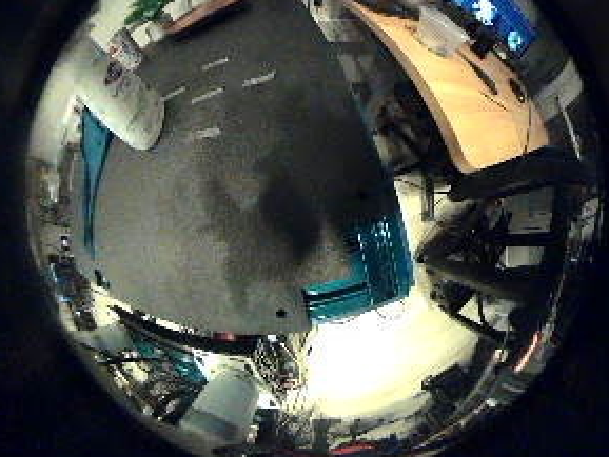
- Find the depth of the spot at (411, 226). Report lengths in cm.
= 85.7
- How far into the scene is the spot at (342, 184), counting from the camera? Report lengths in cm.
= 13.0
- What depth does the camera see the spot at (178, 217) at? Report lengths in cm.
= 14.3
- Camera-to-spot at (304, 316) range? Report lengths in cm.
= 13.7
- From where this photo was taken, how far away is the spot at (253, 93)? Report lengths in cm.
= 13.0
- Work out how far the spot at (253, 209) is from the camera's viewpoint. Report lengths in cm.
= 13.6
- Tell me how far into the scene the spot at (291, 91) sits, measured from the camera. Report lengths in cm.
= 12.8
